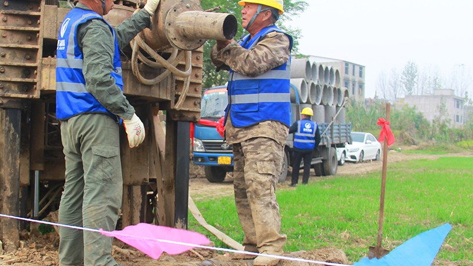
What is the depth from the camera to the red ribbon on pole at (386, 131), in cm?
546.5
